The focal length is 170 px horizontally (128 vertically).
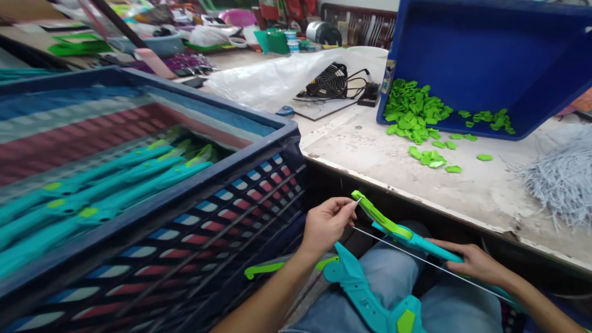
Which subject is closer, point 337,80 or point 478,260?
point 478,260

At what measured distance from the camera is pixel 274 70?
60.9cm

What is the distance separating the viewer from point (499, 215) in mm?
224

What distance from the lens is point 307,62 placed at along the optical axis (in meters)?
0.531

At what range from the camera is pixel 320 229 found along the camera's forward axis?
25.5cm

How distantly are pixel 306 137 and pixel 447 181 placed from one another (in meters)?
0.412

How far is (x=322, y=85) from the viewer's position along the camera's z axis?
62.3 centimetres

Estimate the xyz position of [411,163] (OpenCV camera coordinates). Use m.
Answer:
(0.283, -0.010, 0.368)

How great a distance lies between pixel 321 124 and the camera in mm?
558

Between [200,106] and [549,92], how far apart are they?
2.982 feet

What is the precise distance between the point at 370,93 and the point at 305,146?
0.402 metres

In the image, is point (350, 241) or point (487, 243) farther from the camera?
point (350, 241)

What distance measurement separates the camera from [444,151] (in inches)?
14.49

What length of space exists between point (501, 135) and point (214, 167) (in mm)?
737

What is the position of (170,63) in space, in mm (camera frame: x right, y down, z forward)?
(-496, -587, 999)

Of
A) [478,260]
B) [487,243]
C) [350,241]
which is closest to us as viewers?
[478,260]

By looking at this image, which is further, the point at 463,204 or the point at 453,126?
the point at 453,126

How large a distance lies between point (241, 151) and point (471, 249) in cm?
45.7

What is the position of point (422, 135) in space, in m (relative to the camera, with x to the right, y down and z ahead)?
(0.358, -0.125, 0.411)

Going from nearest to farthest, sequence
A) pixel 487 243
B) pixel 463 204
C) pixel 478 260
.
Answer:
pixel 478 260 → pixel 463 204 → pixel 487 243

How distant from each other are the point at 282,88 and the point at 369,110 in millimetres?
287

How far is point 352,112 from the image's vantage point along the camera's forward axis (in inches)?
22.70

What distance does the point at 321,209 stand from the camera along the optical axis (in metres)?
0.275
